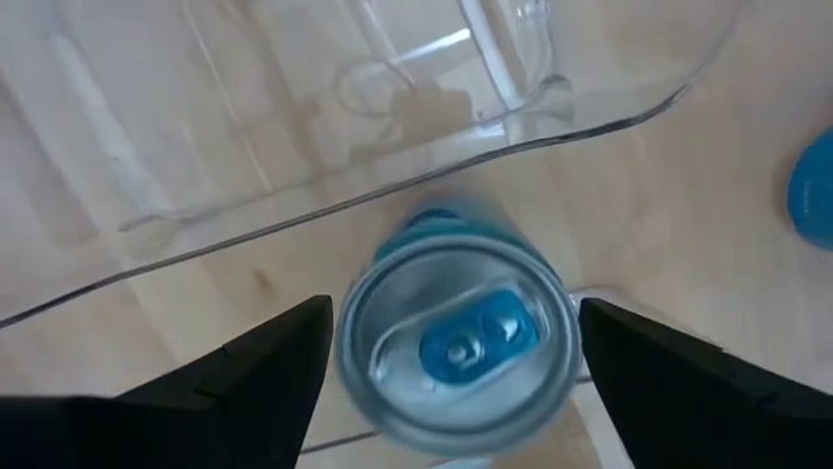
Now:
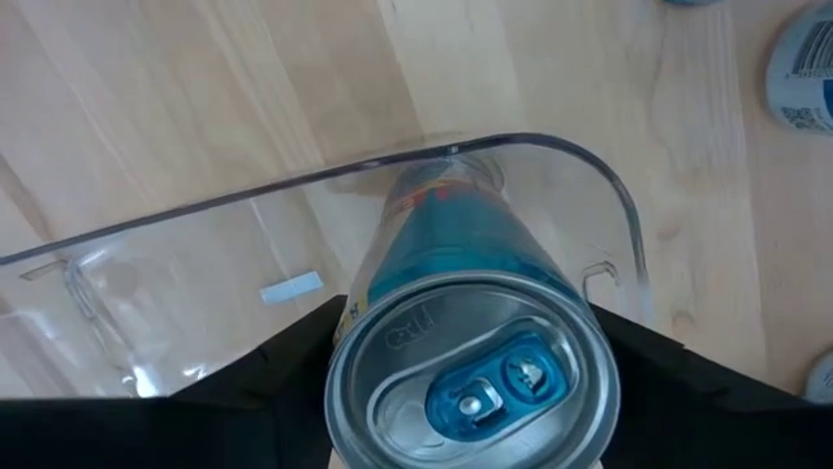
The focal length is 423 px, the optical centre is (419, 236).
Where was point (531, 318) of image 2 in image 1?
moved
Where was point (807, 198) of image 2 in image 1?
out of view
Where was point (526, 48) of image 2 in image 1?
out of view
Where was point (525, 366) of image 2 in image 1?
moved
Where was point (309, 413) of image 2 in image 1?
on the gripper
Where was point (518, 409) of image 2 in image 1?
moved
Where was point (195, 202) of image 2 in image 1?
out of view
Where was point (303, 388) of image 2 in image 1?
on the gripper
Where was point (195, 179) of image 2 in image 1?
out of view
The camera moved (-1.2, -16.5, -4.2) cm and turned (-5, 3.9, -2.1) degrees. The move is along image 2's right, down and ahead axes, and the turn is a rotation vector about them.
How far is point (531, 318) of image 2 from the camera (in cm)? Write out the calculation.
In image 1: it moved, so can't triangulate
Depth ~ 7.2 cm
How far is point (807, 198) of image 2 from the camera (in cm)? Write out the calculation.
In image 1: out of view, so can't triangulate
Depth ~ 20.7 cm
